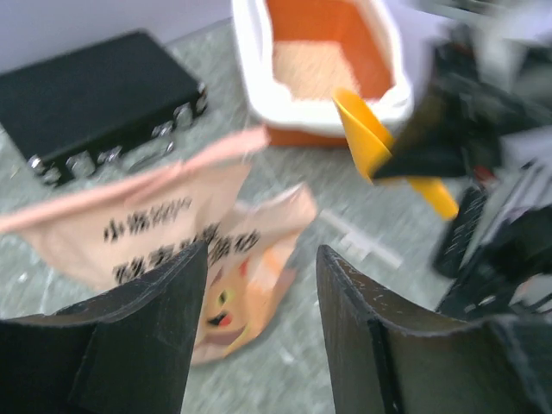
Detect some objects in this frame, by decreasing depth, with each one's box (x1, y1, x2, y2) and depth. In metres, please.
- white orange litter box: [232, 0, 413, 146], 0.656 m
- black hard case: [0, 31, 205, 185], 0.532 m
- brown paper bag: [0, 129, 316, 363], 0.238 m

